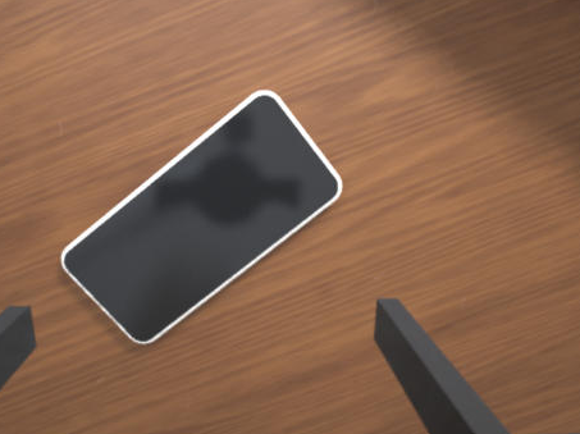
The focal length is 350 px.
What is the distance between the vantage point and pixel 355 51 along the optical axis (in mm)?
179

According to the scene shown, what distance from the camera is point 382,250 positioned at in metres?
0.209

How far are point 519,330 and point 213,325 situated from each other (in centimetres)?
18.4

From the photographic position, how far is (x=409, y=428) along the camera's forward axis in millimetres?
242

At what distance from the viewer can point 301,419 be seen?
9.03 inches

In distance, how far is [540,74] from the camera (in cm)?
19.7

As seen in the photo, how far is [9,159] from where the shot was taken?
166 millimetres

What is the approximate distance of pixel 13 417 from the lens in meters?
0.202

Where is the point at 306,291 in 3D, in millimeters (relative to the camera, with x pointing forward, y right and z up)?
(209, 8, -42)

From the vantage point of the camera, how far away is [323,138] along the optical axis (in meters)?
0.188

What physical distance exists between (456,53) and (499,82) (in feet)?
0.096

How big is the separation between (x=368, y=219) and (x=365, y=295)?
4.5 centimetres

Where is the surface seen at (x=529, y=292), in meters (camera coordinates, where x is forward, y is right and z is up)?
(0.229, 0.140, -0.043)
